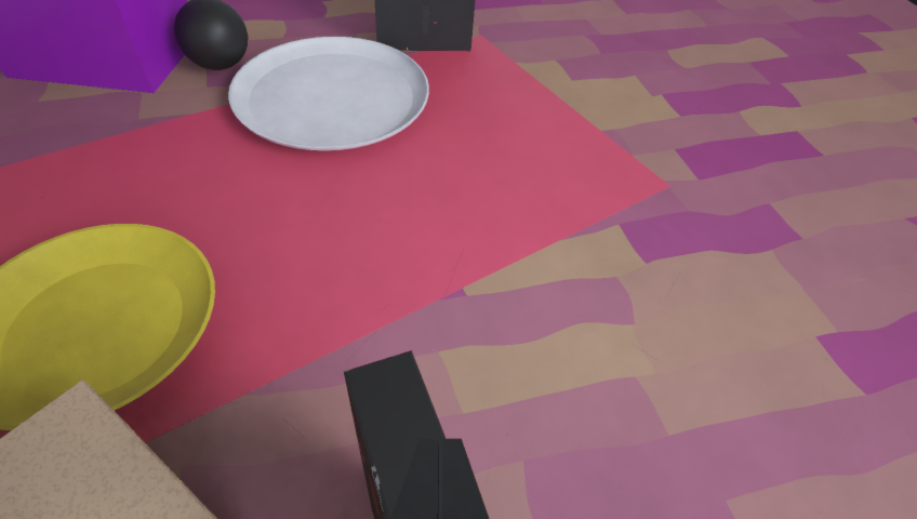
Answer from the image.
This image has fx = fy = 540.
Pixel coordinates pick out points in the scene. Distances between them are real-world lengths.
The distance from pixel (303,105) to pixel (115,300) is 21.1cm.
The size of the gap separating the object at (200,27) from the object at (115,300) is 18.1cm.
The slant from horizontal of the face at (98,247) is 33°.
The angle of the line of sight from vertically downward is 40°.
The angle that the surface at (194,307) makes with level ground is 31°.
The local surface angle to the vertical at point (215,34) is 26°.
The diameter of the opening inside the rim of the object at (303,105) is 15.7cm.
